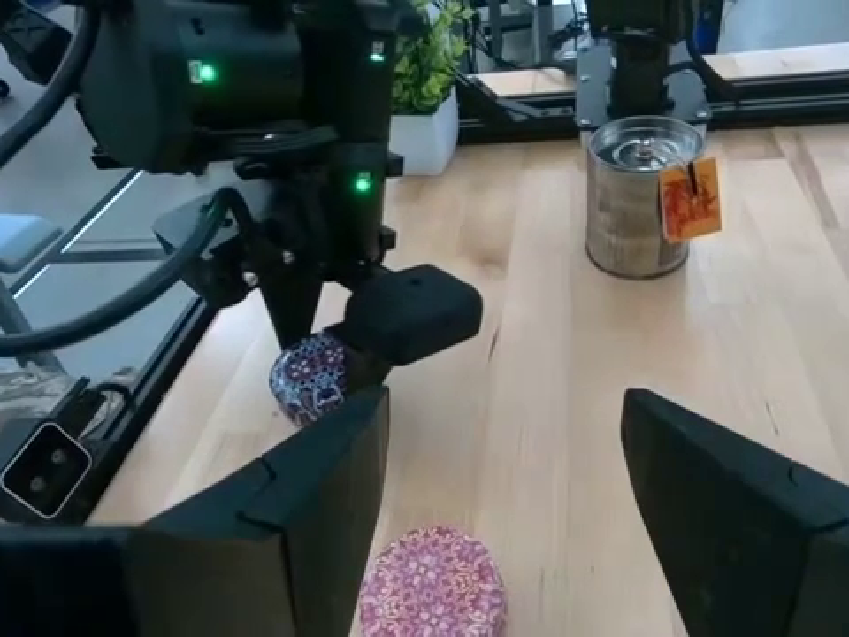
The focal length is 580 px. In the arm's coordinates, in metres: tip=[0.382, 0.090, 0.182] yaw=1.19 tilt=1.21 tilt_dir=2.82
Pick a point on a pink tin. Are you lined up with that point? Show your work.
Pink tin: pixel (432, 581)
Going straight down, the gripper lands: below the picture
Gap right in the picture ≈ -0.047 m
Gap up in the picture ≈ 0.037 m
Picture right, in the arm's axes = (cos(yaw), sin(yaw)) = (cos(1.19), sin(1.19)) = (0.372, 0.928)
Picture up, in the arm's axes = (-sin(yaw), cos(yaw)) = (-0.928, 0.372)
Move = gap right × picture right + gap up × picture up = -0.047 × (0.372, 0.928) + 0.037 × (-0.928, 0.372) = (-0.052, -0.030) m
Target = tip + move = (0.382, 0.090) + (-0.052, -0.030) = (0.330, 0.060) m
Length of the move = √((-0.052)² + (-0.030)²) = 0.060 m
Lined up (within 0.02 m)? 0.060 ≥ 0.02, so no
